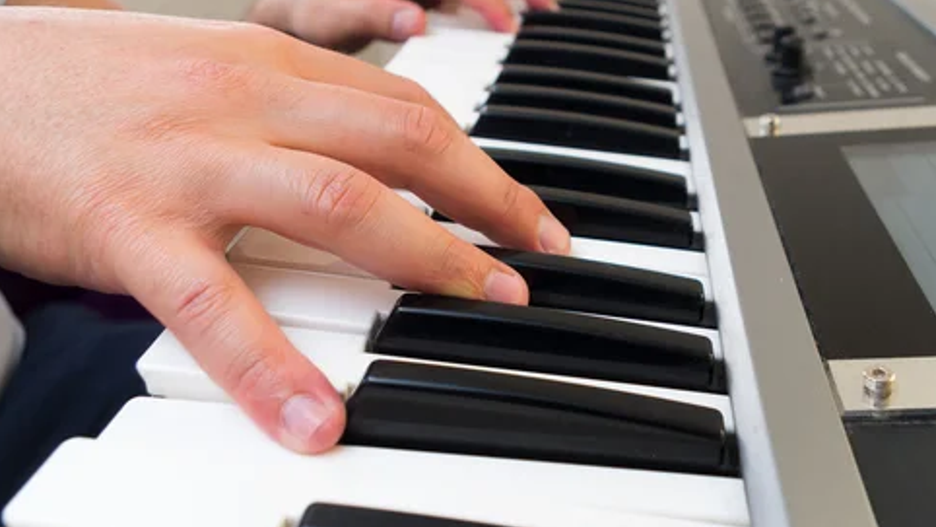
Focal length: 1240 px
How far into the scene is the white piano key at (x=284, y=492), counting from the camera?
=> 0.234 m
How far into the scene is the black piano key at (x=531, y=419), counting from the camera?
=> 0.251 m
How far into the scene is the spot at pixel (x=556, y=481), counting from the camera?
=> 0.241 m
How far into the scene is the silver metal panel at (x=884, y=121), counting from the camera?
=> 0.387 m
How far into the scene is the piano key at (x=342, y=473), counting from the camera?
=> 0.239 m
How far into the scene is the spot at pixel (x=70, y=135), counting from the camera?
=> 0.276 m
